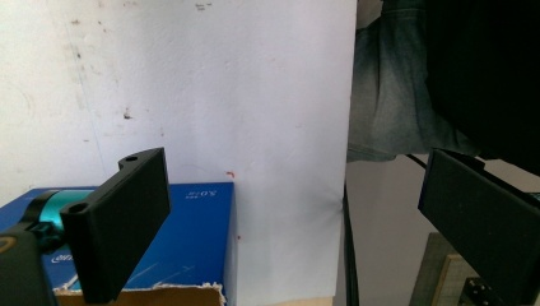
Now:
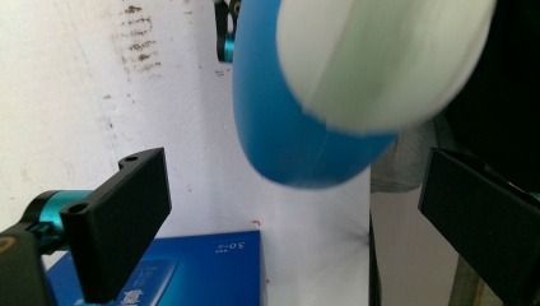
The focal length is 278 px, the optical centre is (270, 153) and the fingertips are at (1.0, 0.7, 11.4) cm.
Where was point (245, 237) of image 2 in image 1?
[218, 187]
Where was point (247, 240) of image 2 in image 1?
[220, 189]
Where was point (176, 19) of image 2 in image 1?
out of view
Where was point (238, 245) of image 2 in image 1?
[210, 193]
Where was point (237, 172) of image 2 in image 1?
[213, 118]
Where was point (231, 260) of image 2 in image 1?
[201, 212]
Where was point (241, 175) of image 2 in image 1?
[217, 121]
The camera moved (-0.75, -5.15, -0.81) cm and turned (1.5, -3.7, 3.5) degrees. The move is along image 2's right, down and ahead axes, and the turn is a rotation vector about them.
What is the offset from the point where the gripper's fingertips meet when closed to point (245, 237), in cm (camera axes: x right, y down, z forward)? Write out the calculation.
In image 1: (218, 187)
Lens distortion: small
With the camera's turn undone = (218, 187) rotated by (-1.5, 3.7, -3.5) degrees = (239, 197)
Disparity in y = 197 - 237 = -40 px
Pixels from centre = 197 - 153 = 44 px
Depth = (focal length × move down - pixels from centre × move ahead) / disparity = (278 × (-5.15) - 44 × (-0.81)) / (-40) = (-1431.7 - (-35.64)) / (-40) = -1396.06 / (-40) = 34.9 cm
Right of the camera ≈ -3.2 cm
Down from the camera ≈ 10.7 cm
From the fingertips = (right, down, depth) - fingertips = (-3.2, 10.7, 34.9) - (1.0, 0.7, 11.4) = (-4.2, 10.0, 23.5) cm
Is that point where the fingertips would close? no
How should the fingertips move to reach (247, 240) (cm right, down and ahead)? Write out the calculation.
In image 1: (220, 189)
Lens distortion: small
With the camera's turn undone = (220, 189) rotated by (-1.5, 3.7, -3.5) degrees = (241, 198)
Disparity in y = 198 - 240 = -42 px
Pixels from centre = 198 - 153 = 45 px
Depth = (focal length × move down - pixels from centre × move ahead) / disparity = (278 × (-5.15) - 45 × (-0.81)) / (-42) = (-1431.7 - (-36.45)) / (-42) = -1395.25 / (-42) = 33.2 cm
Right of the camera = (x - centre x) × depth / focal length = (247 - 270) × 33.2 / 278 = -2.7 cm
Down from the camera = (y - centre y) × depth / focal length = (240 - 153) × 33.2 / 278 = 10.4 cm
From the fingertips = (right, down, depth) - fingertips = (-2.7, 10.4, 33.2) - (1.0, 0.7, 11.4) = (-3.7, 9.7, 21.8) cm
Is that point where the fingertips would close? no
